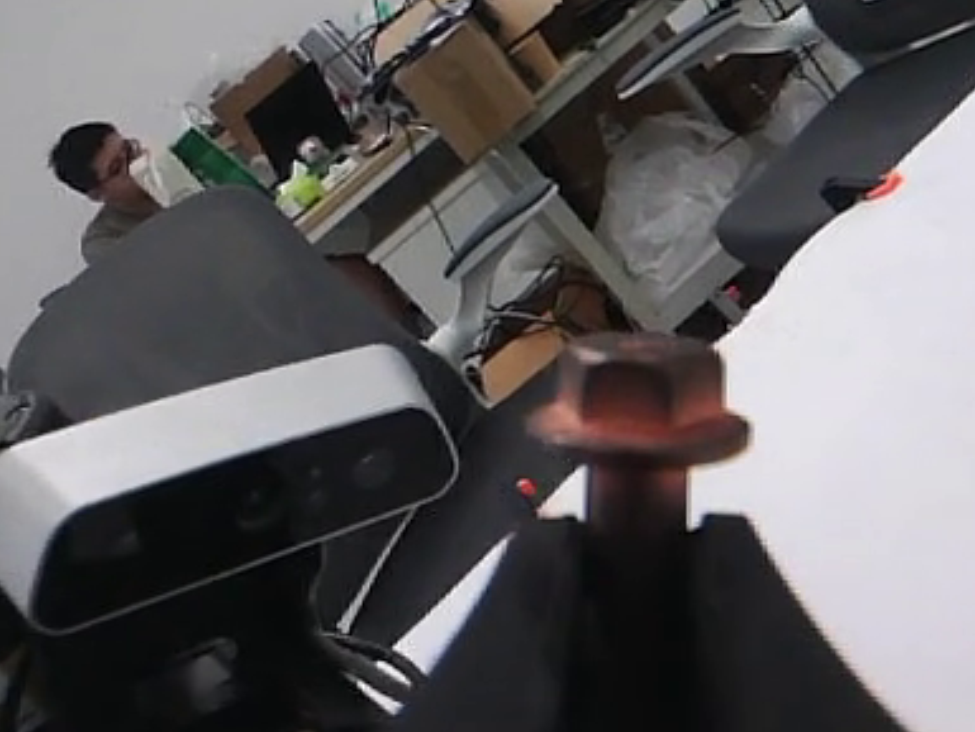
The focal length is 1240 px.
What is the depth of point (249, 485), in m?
0.20
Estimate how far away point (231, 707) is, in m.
0.20
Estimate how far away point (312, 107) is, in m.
3.52
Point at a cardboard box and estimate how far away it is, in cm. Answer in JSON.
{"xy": [462, 84], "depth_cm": 240.7}
